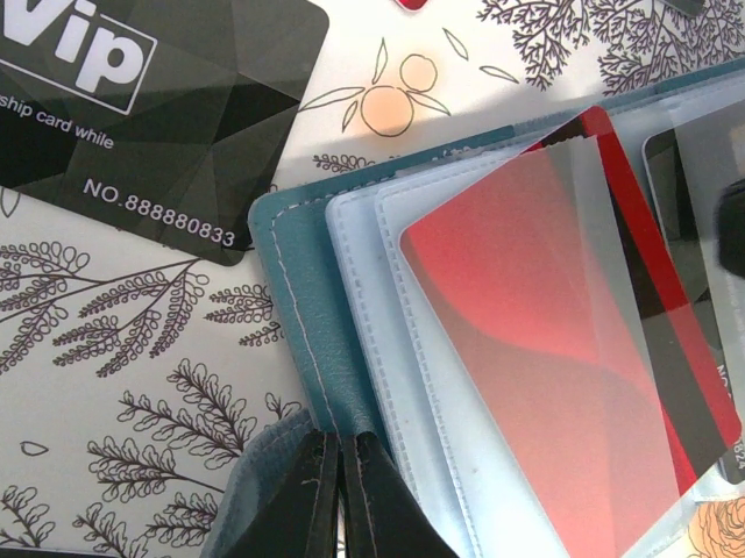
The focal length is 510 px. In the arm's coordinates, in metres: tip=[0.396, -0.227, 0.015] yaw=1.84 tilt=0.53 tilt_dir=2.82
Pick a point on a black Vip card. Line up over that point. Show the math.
Black Vip card: pixel (110, 105)
Spot straight below the gripper: (332, 449)
Error right in the image: about -0.040 m
Error up in the image: about 0.065 m
Image right, in the arm's axes = (cos(yaw), sin(yaw)) = (cos(1.84), sin(1.84)) = (-0.266, 0.964)
Image up, in the arm's axes = (-sin(yaw), cos(yaw)) = (-0.964, -0.266)
Move = error right * image right + error up * image up = -0.040 * (-0.266, 0.964) + 0.065 * (-0.964, -0.266) = (-0.052, -0.056) m
New position = tip + move = (0.396, -0.227) + (-0.052, -0.056) = (0.344, -0.283) m
Length of the move = sqrt((-0.052)^2 + (-0.056)^2) = 0.076 m
Lined up before the move (within 0.02 m)? 0.076 >= 0.02, so no
